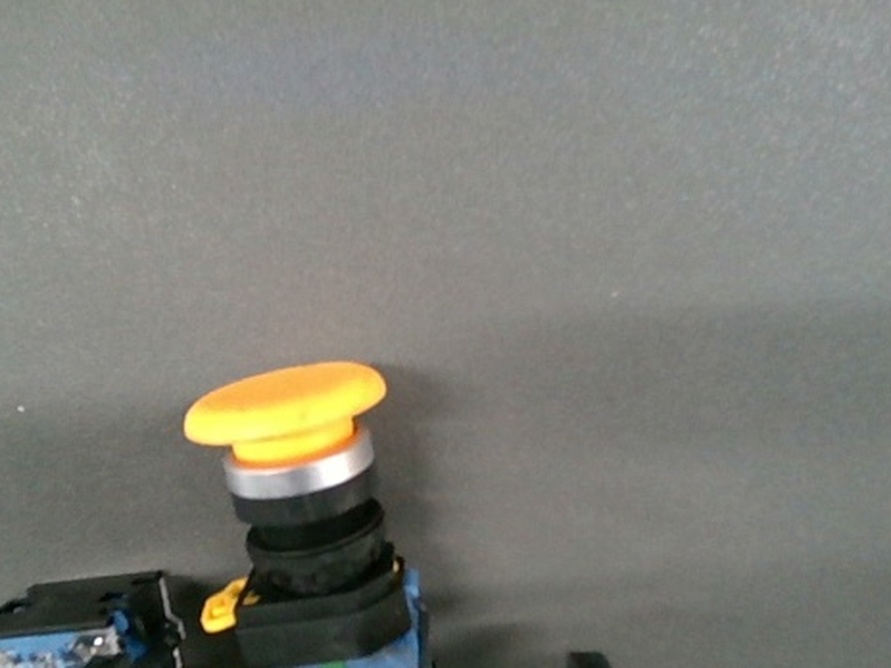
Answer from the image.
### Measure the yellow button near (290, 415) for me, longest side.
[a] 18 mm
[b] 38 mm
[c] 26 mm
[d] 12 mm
b

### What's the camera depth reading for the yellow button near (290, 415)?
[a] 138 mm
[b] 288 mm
a

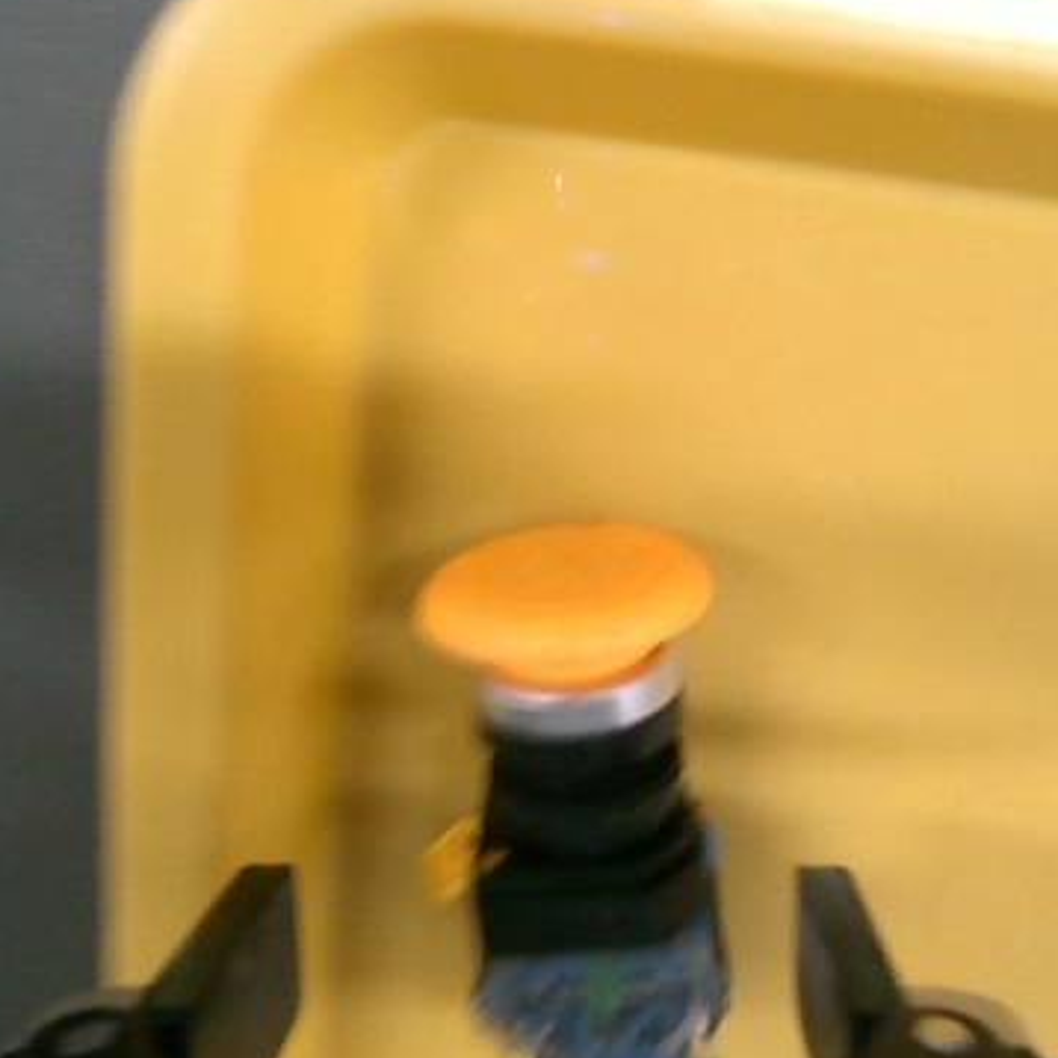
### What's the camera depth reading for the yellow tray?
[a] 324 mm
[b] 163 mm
b

